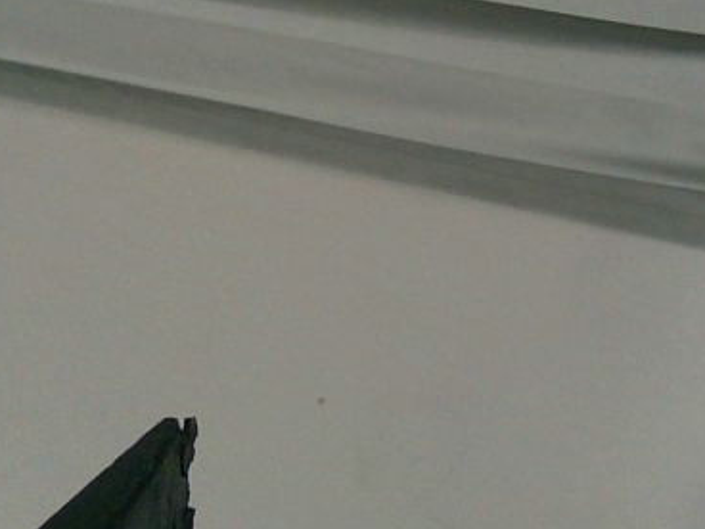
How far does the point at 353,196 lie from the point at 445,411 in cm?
22.4

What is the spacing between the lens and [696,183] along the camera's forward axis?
726 mm

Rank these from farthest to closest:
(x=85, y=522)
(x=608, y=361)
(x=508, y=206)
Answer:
(x=508, y=206) > (x=608, y=361) > (x=85, y=522)

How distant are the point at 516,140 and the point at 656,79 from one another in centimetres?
16.6

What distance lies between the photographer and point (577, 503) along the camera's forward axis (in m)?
0.656

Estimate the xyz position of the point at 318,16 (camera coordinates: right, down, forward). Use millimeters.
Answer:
(-25, -186, 572)

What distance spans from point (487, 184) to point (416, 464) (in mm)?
277

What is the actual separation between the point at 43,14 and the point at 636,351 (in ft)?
1.995

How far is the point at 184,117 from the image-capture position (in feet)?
2.565

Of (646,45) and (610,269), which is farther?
(610,269)

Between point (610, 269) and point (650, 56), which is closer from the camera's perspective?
point (650, 56)

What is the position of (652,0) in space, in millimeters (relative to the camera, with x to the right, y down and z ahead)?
(198, -175, 487)

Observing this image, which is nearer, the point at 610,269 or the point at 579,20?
the point at 579,20

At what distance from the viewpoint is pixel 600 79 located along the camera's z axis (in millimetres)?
584

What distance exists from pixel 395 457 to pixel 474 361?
111 millimetres

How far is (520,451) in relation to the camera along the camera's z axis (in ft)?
2.198

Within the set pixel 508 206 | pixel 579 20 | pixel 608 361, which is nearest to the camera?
pixel 579 20

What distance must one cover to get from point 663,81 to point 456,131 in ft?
0.677

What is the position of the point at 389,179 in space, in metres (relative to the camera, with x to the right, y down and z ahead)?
(0.038, -0.084, 0.753)

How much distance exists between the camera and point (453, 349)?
69.8cm

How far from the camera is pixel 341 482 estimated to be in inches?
26.26

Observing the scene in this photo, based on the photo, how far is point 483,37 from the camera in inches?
22.02

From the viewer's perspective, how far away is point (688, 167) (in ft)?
2.320
